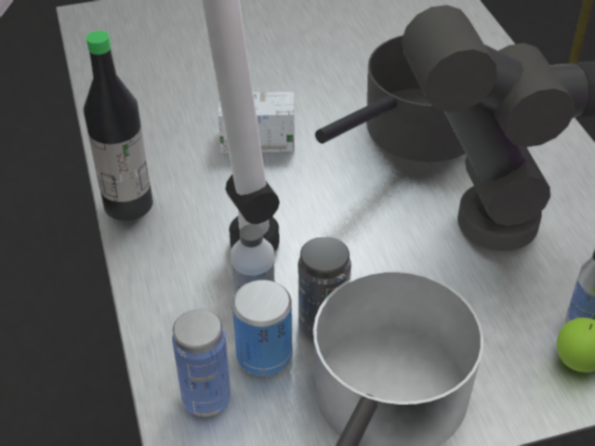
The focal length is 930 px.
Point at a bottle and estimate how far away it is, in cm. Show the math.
Position in the image: (252, 257)
Endpoints: (250, 224), (254, 279)
Span in pixels = sqrt((254 - 250)^2 + (279 - 224)^2) = 55 px
Real span: about 7.4 cm
Distance from the camera = focal length * real span / span in pixels = 930 * 7.4 / 55 = 125.1 cm
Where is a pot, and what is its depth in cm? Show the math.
Position in the image: (395, 360)
Endpoints: (314, 358), (480, 358)
Span in pixels = 480 - 314 = 166 px
Real span: about 20.0 cm
Distance from the camera = focal length * real span / span in pixels = 930 * 20.0 / 166 = 112.0 cm
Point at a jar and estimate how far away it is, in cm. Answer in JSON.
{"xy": [320, 276], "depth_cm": 114.2}
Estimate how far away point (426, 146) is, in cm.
146.4
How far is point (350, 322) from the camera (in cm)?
120.8
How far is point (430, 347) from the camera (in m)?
1.219
